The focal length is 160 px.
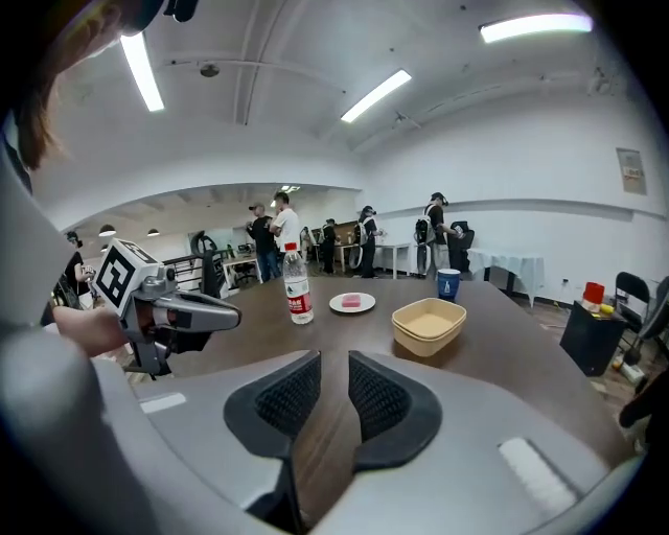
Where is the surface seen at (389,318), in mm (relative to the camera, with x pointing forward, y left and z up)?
(425, -154, -137)

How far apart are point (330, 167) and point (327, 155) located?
0.32 metres

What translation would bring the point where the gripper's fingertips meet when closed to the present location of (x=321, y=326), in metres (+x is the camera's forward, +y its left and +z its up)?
(0.319, 0.031, -0.105)

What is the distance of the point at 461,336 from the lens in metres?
0.29

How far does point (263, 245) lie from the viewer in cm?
264.9

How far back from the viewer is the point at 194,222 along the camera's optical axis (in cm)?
364.9

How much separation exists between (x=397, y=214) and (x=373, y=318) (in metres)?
3.67

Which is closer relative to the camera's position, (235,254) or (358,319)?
(358,319)

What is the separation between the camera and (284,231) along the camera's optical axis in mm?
2256

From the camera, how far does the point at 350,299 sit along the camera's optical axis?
21.32 inches

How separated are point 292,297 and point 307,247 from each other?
5.17m

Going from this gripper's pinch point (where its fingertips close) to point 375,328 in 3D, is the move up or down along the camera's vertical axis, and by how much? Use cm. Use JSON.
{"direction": "down", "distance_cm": 9.9}

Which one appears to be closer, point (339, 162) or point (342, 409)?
point (342, 409)

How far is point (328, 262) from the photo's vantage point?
469.8 cm

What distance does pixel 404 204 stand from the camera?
324.6 cm

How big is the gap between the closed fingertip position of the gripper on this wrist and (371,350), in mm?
249

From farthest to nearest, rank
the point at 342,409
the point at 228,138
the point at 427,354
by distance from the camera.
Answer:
the point at 228,138
the point at 427,354
the point at 342,409

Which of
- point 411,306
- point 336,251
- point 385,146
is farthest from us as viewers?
point 336,251

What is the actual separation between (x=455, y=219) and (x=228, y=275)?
4841 mm

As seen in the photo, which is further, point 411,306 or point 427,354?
point 411,306

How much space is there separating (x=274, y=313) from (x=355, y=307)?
0.28 m

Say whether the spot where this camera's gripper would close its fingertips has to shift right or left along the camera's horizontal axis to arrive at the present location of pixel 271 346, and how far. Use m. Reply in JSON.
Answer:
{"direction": "left", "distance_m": 0.148}

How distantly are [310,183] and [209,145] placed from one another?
2118 mm

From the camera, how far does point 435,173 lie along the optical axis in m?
2.48

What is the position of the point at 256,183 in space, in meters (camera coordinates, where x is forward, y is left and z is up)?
(2.559, 1.460, 1.614)

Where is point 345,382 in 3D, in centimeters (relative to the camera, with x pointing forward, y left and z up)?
(23.5, -1.8, -19.3)

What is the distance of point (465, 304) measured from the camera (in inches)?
16.37
